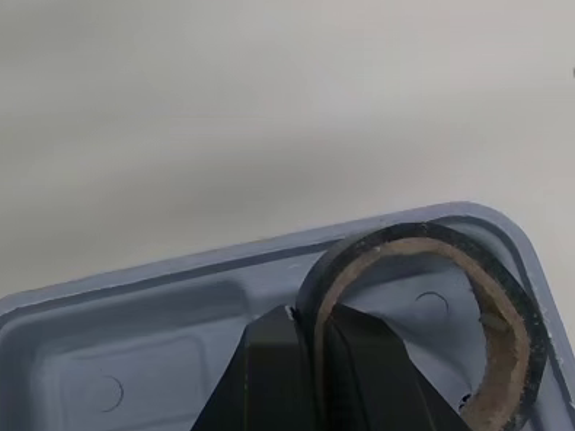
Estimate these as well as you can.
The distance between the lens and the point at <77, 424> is 12.2 cm.
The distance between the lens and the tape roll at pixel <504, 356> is 10.2 cm.
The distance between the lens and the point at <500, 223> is 11.3 cm.
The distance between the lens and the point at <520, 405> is 9.9 cm.
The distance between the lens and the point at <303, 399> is 6.7 cm.
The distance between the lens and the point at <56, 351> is 12.4 cm.
